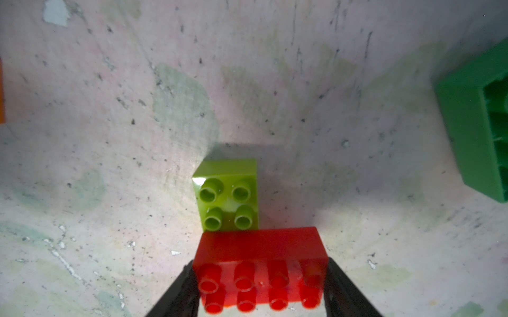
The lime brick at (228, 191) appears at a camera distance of 84 mm.
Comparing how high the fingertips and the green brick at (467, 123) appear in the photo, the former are lower.
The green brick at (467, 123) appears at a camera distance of 83 mm.
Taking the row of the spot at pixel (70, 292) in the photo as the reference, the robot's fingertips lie above it.
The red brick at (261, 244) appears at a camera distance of 85 mm.
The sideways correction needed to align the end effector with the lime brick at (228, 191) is 14 mm left.
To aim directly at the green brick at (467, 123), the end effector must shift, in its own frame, up.
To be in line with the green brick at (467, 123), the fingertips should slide 97 mm right.
